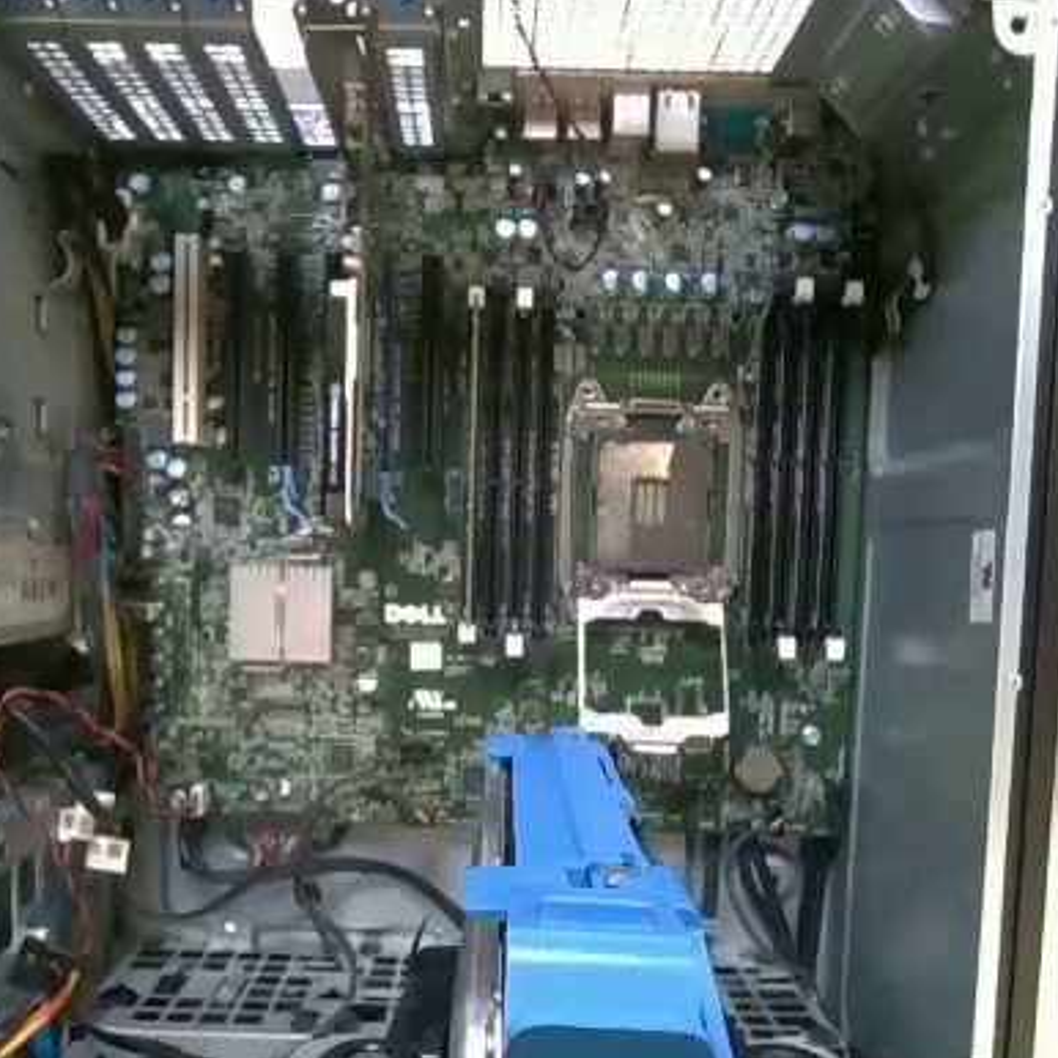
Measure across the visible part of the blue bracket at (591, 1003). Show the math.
Actual span ≈ 1.9 cm
Edge pixels: (505, 1010), (716, 993)
Span in the image = √((716 - 505)² + (1010 - 993)²) = 212 px
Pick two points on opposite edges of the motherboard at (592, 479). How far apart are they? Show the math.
Actual span ≈ 30.8 cm
Edge pixels: (139, 475), (859, 482)
Span in the image = √((859 - 139)² + (482 - 475)²) = 720 px
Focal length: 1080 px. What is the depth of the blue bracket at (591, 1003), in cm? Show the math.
Depth = focal length · actual span / span in the image = 1080 · 1.9 / 212 = 9.7 cm
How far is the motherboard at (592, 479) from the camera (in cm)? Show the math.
Depth = focal length · actual span / span in the image = 1080 · 30.8 / 720 = 46.2 cm
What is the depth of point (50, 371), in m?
0.408
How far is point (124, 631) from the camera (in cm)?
40.2
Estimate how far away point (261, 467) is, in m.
0.460
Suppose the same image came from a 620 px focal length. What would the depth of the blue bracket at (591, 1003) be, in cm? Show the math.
Depth = focal length · actual span / span in the image = 620 · 1.9 / 212 = 5.6 cm
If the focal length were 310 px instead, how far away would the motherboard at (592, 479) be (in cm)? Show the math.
Depth = focal length · actual span / span in the image = 310 · 30.8 / 720 = 13.3 cm
